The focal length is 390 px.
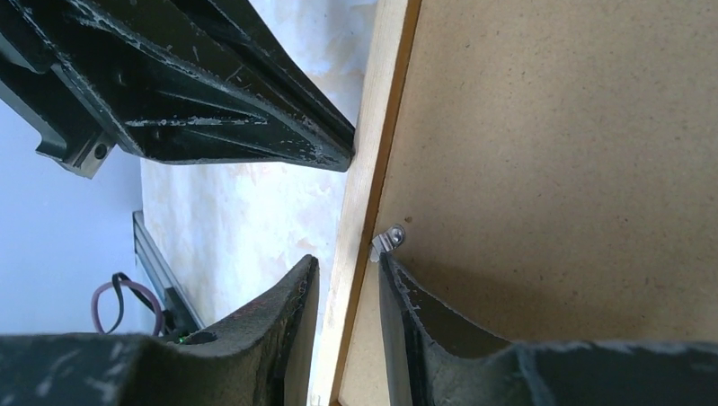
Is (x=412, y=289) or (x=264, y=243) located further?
(x=264, y=243)

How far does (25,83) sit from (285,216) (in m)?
0.144

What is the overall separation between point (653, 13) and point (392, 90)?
73mm

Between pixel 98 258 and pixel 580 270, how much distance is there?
714 millimetres

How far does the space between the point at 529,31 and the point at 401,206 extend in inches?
2.72

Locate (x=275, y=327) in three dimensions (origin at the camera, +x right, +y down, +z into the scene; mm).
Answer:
(-17, 26, 80)

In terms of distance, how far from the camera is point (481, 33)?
111 millimetres

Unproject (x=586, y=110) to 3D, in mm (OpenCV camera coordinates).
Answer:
(55, -22, 93)

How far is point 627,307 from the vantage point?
90 millimetres

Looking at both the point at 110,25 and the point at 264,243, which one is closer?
the point at 110,25

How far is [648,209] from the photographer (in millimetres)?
85

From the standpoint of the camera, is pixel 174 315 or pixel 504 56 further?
pixel 174 315

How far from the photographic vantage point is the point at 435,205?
5.17 inches

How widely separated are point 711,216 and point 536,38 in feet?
0.186

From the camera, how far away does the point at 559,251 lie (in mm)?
101

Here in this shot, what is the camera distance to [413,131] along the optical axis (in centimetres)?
13.4

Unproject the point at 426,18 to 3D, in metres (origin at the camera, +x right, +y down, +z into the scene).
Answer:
(0.022, -0.059, 0.125)

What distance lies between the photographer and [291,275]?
119mm

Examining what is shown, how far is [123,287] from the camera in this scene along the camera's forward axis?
1.684ft

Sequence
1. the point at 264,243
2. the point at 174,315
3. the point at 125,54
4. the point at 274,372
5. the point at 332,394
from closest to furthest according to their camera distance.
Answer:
1. the point at 274,372
2. the point at 125,54
3. the point at 332,394
4. the point at 264,243
5. the point at 174,315

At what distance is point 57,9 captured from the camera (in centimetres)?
9.9

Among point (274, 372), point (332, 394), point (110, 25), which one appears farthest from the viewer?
point (332, 394)

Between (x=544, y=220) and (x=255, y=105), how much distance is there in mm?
93
